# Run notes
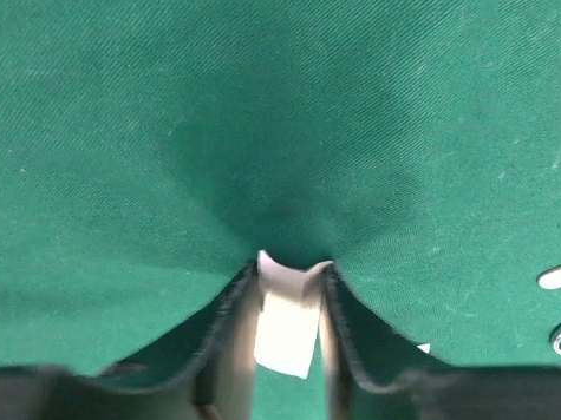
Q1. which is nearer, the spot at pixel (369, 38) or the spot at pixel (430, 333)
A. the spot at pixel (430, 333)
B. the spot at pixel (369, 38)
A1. B

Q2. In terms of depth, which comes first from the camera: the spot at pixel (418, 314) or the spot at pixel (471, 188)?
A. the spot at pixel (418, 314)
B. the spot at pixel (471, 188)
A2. B

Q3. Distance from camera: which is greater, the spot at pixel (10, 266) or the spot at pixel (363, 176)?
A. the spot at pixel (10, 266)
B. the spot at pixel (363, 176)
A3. A

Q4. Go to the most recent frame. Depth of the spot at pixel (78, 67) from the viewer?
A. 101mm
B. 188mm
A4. A

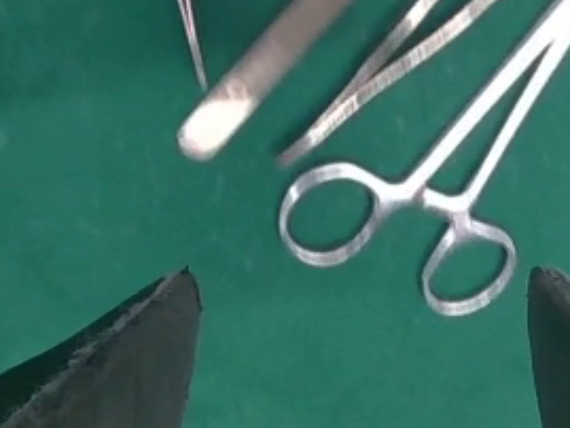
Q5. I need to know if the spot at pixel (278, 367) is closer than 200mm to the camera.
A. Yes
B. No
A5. B

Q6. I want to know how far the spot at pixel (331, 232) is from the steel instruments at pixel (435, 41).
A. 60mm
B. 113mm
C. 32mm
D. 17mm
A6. A

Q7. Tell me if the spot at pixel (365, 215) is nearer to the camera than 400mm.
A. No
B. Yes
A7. B

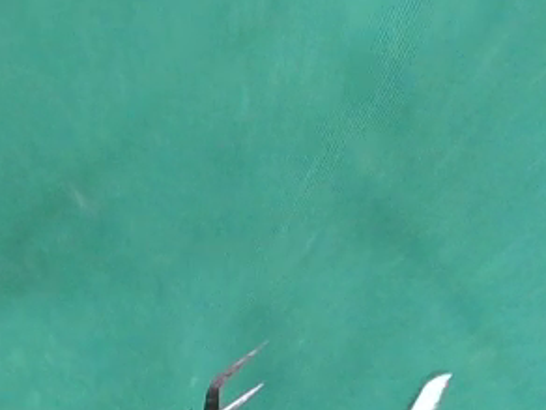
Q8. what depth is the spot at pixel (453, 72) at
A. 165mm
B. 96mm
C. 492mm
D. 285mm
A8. A

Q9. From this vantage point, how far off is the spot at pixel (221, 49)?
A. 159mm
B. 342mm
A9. A

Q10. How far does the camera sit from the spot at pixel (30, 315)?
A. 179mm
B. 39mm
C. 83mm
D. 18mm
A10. A

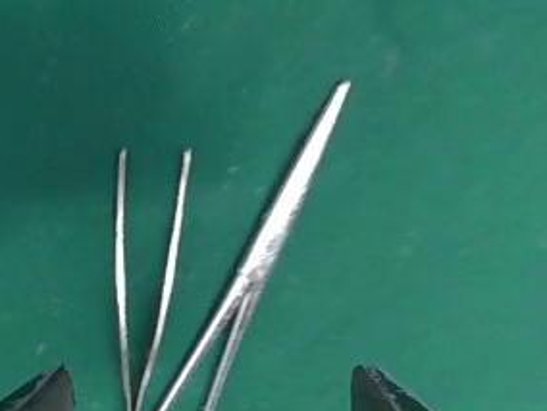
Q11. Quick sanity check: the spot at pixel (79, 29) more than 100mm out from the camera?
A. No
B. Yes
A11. B

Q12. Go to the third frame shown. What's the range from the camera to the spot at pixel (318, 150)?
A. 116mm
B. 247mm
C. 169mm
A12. C

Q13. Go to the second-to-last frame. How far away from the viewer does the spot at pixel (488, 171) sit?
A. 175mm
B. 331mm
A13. A

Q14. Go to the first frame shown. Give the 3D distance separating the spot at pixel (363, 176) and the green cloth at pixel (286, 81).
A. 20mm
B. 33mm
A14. B

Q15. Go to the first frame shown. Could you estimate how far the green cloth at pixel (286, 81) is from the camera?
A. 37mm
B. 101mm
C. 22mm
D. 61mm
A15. B

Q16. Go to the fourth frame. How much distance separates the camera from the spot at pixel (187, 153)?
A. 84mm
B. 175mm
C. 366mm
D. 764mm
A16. B

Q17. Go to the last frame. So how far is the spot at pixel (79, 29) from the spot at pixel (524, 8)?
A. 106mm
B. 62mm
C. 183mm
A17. A

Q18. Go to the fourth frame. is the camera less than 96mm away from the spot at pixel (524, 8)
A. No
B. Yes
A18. A

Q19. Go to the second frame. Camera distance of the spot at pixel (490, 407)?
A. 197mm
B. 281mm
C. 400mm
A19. B

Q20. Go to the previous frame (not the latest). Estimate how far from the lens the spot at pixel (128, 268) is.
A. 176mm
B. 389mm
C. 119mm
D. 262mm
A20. A

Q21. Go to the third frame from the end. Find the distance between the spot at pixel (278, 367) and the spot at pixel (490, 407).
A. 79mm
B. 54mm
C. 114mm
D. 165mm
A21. A

